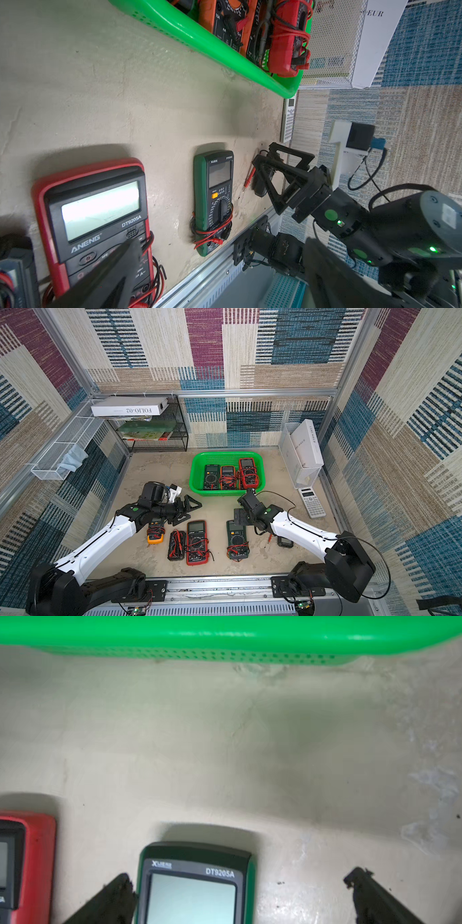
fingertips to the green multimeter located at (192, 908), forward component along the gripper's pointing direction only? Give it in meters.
approximately 0.034 metres
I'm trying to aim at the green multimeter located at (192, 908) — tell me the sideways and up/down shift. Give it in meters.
left by 0.035 metres; down by 0.068 metres
